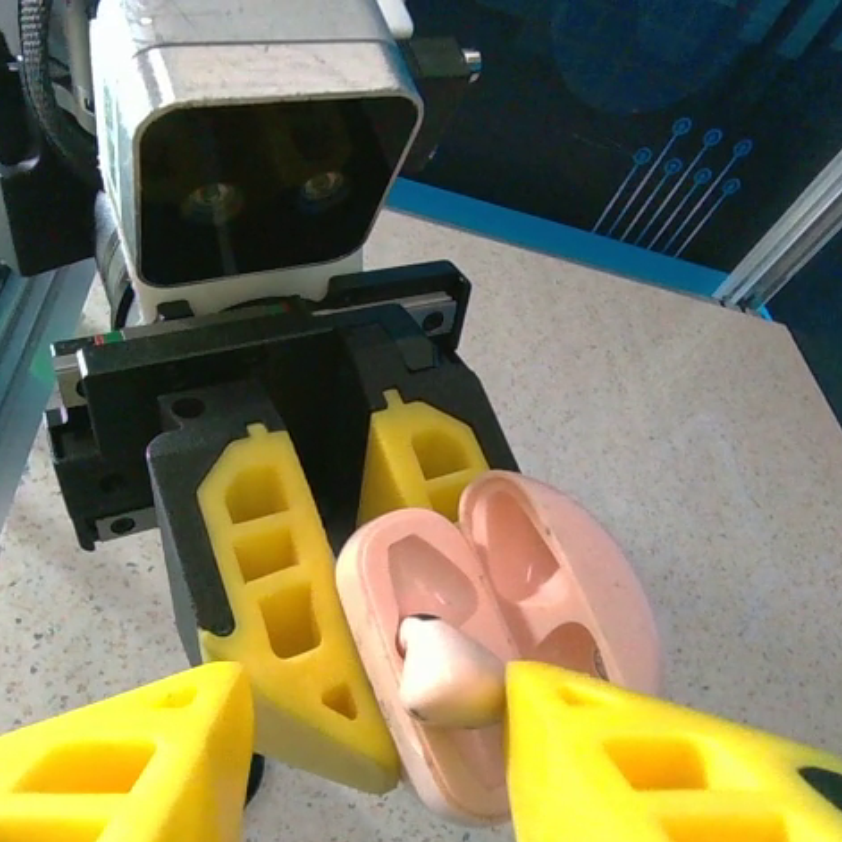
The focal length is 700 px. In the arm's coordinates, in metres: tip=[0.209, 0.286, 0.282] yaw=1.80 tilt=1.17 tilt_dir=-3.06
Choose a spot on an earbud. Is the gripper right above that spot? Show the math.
Earbud: pixel (451, 678)
Going straight down, the gripper lands at: (329, 739)
Error right in the image ≈ 0.010 m
Error up in the image ≈ 0.003 m
Image right, in the arm's axes = (cos(yaw), sin(yaw)) = (cos(1.80), sin(1.80)) = (-0.227, 0.974)
Image up, in the arm's axes = (-sin(yaw), cos(yaw)) = (-0.974, -0.227)
Move = error right * image right + error up * image up = 0.010 * (-0.227, 0.974) + 0.003 * (-0.974, -0.227) = (-0.005, 0.009) m
Target = tip + move = (0.209, 0.286) + (-0.005, 0.009) = (0.204, 0.295) m
Distance to move = sqrt((-0.005)^2 + 0.009^2) = 0.010 m
Lined up (within 0.02 m)? 0.010 < 0.02, so yes
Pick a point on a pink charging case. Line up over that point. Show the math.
Pink charging case: pixel (526, 572)
Going straight down, the gripper lands at: (329, 739)
Error right in the image ≈ 0.026 m
Error up in the image ≈ 0.023 m
Image right, in the arm's axes = (cos(yaw), sin(yaw)) = (cos(1.80), sin(1.80)) = (-0.227, 0.974)
Image up, in the arm's axes = (-sin(yaw), cos(yaw)) = (-0.974, -0.227)
Move = error right * image right + error up * image up = 0.026 * (-0.227, 0.974) + 0.023 * (-0.974, -0.227) = (-0.028, 0.020) m
Target = tip + move = (0.209, 0.286) + (-0.028, 0.020) = (0.181, 0.306) m
Distance to move = sqrt((-0.028)^2 + 0.020^2) = 0.034 m
Already lined up (within 0.02 m)? 0.034 >= 0.02, so no
